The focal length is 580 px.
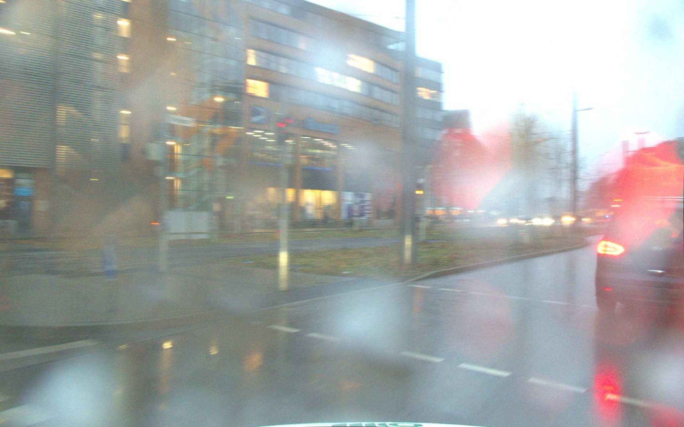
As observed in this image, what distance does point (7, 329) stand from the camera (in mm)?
6878

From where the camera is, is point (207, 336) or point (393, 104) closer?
point (207, 336)

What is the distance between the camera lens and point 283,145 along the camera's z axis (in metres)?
10.7

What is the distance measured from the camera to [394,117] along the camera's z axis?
27984 mm

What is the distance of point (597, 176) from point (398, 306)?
3.60 m

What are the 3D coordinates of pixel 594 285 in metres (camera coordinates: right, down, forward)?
(3.58, 1.04, 8.35)

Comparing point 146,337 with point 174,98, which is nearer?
point 146,337

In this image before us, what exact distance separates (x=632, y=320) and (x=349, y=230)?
1330 inches

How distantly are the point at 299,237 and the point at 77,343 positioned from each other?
25.4 metres

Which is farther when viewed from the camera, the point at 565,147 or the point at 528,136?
the point at 565,147

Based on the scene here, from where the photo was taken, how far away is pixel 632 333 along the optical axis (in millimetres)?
8027

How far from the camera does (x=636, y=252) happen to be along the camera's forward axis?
8111 millimetres

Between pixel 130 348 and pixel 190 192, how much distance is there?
6.61 metres

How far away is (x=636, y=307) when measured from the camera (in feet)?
26.6

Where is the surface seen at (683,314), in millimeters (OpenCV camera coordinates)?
(4549, 1350, 7793)

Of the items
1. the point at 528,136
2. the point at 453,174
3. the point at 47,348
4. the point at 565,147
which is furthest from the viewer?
the point at 453,174

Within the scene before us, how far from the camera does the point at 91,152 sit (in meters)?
47.4

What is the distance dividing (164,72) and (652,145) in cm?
1019

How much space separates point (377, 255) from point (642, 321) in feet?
40.0

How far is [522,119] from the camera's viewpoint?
906 inches

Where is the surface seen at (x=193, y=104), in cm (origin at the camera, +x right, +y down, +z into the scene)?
(-363, -238, 1358)

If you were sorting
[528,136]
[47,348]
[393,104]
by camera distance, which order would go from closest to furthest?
[47,348] < [528,136] < [393,104]

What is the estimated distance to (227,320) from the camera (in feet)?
26.6
